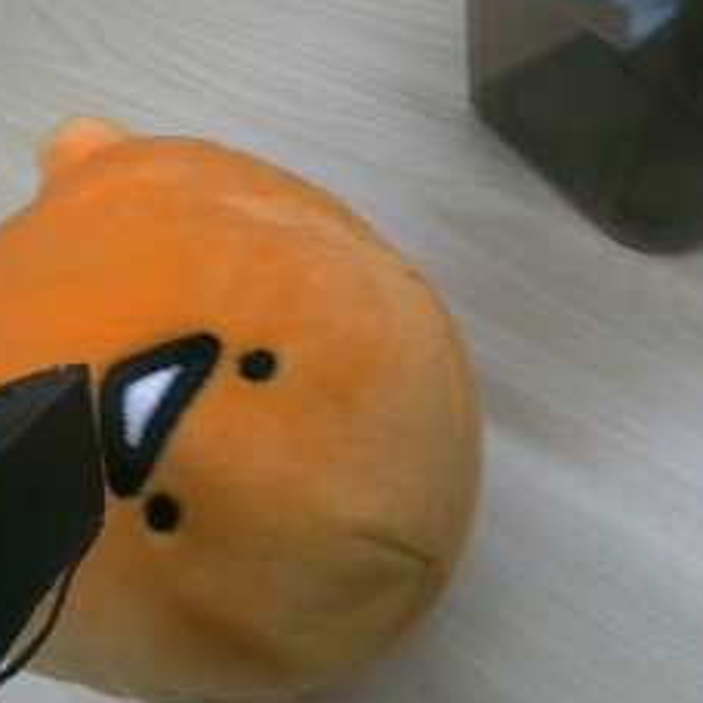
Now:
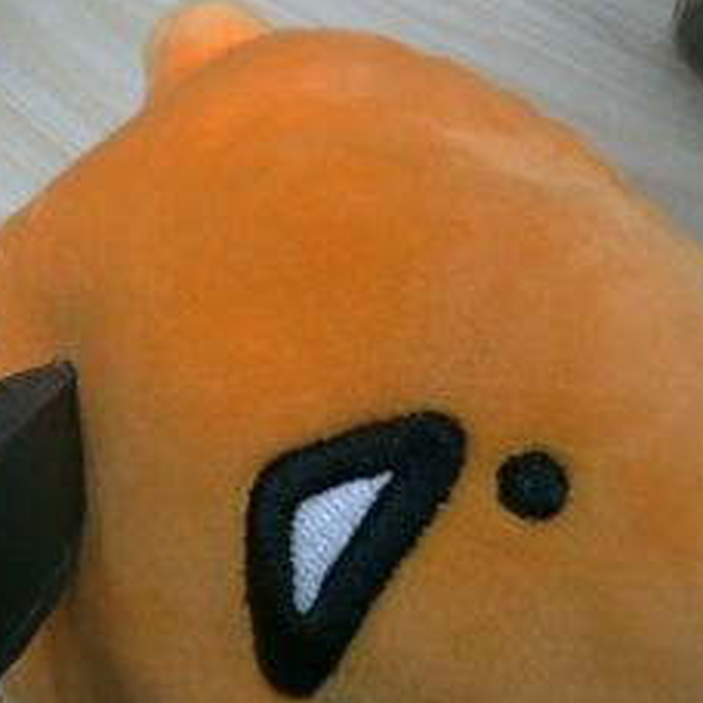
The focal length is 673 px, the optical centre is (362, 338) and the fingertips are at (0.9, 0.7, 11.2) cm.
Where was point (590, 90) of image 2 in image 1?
[407, 153]
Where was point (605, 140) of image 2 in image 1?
[419, 189]
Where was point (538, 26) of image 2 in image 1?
[366, 109]
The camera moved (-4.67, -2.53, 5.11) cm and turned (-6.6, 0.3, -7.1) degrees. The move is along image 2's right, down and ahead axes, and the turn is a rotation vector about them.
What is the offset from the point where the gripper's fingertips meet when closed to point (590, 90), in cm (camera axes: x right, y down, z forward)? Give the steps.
Match in image 1: (407, 153)
Lens distortion: small
Without the rotation = (407, 153) rotated by (6.6, -0.3, 7.1) degrees = (433, 74)
Parallax in x = 433 - 590 = -157 px
Pixels from centre = 433 - 362 = 71 px
Depth = (focal length * move right - pixels from centre * move ahead) / parallax = (673 * (-4.67) - 71 * 5.11) / (-157) = (-3142.91 - 362.81) / (-157) = -3505.72 / (-157) = 22.3 cm
Right of the camera = (x - centre x) * depth / focal length = (590 - 362) * 22.3 / 673 = 7.6 cm
Down from the camera = (y - centre y) * depth / focal length = (90 - 338) * 22.3 / 673 = -8.2 cm
From the fingertips = (right, down, depth) - fingertips = (7.6, -8.2, 22.3) - (0.9, 0.7, 11.2) = (6.7, -8.9, 11.1) cm
Between the fingers? no
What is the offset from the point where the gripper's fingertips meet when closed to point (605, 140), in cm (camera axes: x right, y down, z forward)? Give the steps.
Match in image 1: (419, 189)
Lens distortion: small
Without the rotation = (419, 189) rotated by (6.6, -0.3, 7.1) degrees = (441, 114)
Parallax in x = 441 - 605 = -164 px
Pixels from centre = 441 - 362 = 79 px
Depth = (focal length * move right - pixels from centre * move ahead) / parallax = (673 * (-4.67) - 79 * 5.11) / (-164) = (-3142.91 - 403.69) / (-164) = -3546.6 / (-164) = 21.6 cm
Right of the camera = (x - centre x) * depth / focal length = (605 - 362) * 21.6 / 673 = 7.8 cm
Down from the camera = (y - centre y) * depth / focal length = (140 - 338) * 21.6 / 673 = -6.4 cm
From the fingertips = (right, down, depth) - fingertips = (7.8, -6.4, 21.6) - (0.9, 0.7, 11.2) = (6.9, -7.1, 10.4) cm
Between the fingers? no
